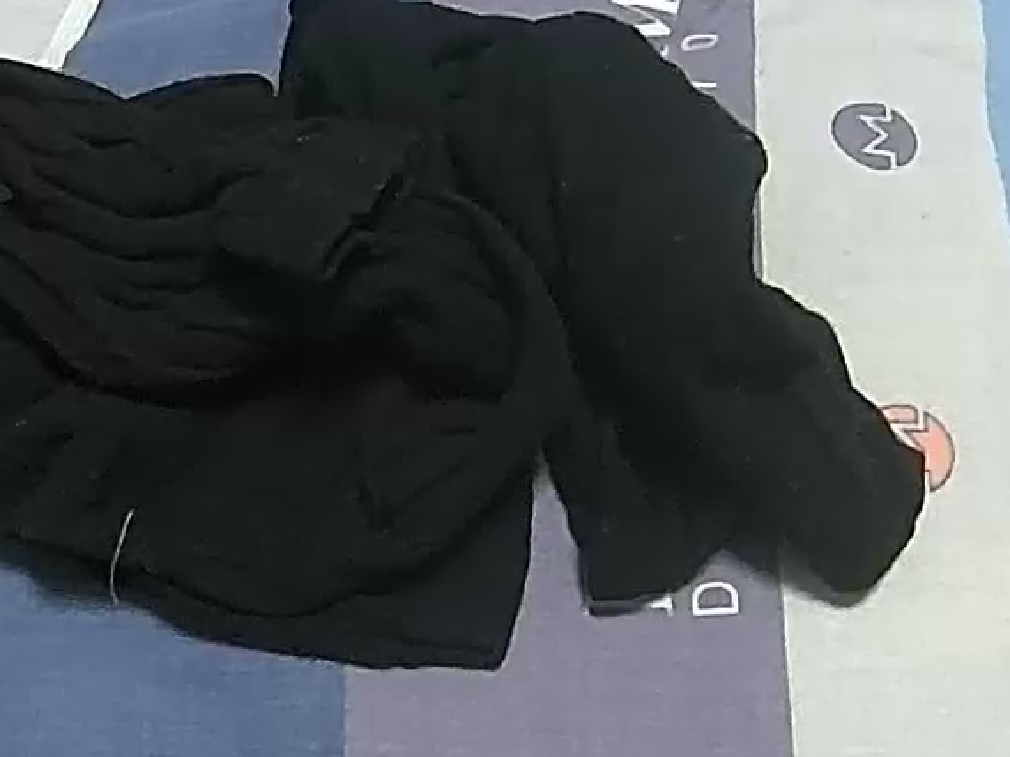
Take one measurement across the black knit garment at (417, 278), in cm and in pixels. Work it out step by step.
Actual size: about 26.0 cm
Edge pixels: (361, 664), (457, 11)
Apparent size = sqrt((457 - 361)^2 + (664 - 11)^2) = 660 px
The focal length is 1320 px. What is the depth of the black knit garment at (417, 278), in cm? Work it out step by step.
Distance = focal length * actual size / apparent size = 1320 * 26.0 / 660 = 52.0 cm
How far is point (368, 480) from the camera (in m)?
0.485
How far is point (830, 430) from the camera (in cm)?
47.4
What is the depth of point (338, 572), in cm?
48.8
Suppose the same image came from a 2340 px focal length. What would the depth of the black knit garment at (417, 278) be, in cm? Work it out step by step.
Distance = focal length * actual size / apparent size = 2340 * 26.0 / 660 = 92.2 cm
